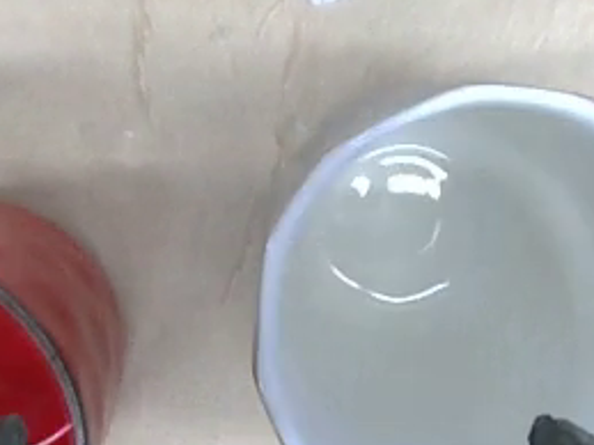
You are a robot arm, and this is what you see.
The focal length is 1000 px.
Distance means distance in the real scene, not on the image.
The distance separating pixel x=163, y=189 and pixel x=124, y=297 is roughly 3.3cm.
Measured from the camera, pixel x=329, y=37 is 27.4cm away.
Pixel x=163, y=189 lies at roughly 27.8cm from the camera.
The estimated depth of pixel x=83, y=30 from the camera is 27.1cm.
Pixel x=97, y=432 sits 21.6cm from the camera.
